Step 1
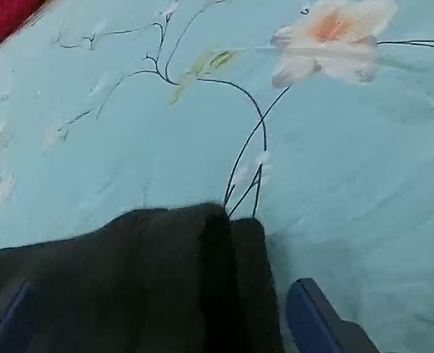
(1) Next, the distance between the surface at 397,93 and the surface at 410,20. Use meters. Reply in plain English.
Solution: Roughly 0.067 metres in a straight line.
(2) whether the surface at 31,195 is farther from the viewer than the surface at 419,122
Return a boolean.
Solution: True
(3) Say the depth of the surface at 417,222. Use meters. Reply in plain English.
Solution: Roughly 0.158 metres.
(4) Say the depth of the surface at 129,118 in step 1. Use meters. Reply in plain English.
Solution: Approximately 0.339 metres.
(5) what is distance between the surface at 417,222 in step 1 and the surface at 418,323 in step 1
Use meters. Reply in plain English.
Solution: Close to 0.045 metres.
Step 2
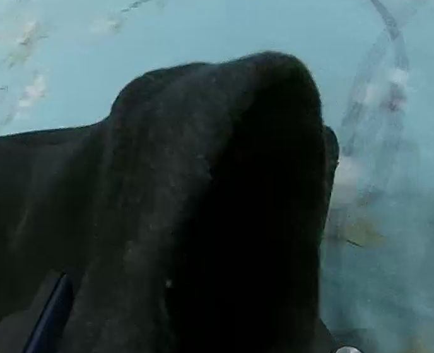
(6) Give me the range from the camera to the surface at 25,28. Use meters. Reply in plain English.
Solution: It's 0.494 metres away.
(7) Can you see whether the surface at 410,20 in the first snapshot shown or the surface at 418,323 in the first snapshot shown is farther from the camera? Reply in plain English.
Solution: It would be the surface at 410,20 in the first snapshot shown.
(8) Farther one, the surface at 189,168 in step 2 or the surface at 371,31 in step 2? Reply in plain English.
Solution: The surface at 371,31 in step 2, I'd say.
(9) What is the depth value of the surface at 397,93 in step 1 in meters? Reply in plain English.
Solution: I'd say 0.198 metres.
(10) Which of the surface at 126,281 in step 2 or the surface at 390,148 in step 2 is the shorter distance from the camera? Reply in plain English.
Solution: That would be the surface at 126,281 in step 2.
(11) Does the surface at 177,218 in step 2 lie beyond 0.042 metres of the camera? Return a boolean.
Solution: True
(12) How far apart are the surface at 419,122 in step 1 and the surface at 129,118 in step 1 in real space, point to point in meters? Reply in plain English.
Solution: I get 0.244 metres.
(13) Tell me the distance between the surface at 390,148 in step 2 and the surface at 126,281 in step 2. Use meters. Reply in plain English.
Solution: Somewhere around 0.126 metres.
